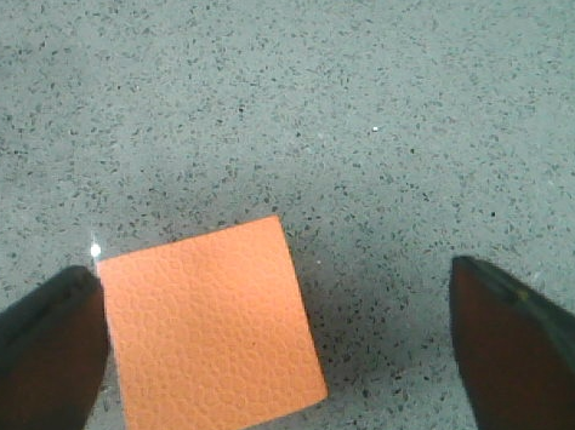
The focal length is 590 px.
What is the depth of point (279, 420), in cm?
23.1
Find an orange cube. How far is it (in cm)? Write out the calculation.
Position in the image: (215, 350)
Opposite edges: (117, 363), (305, 312)
Size in pixels = sqrt((305 - 117)**2 + (363 - 312)**2) = 195 px
Physical size ~ 5.8 cm
Depth = focal length * physical size / size in pixels = 590 * 5.8 / 195 = 17.5 cm
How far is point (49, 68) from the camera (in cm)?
28.0
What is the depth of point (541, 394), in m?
0.086
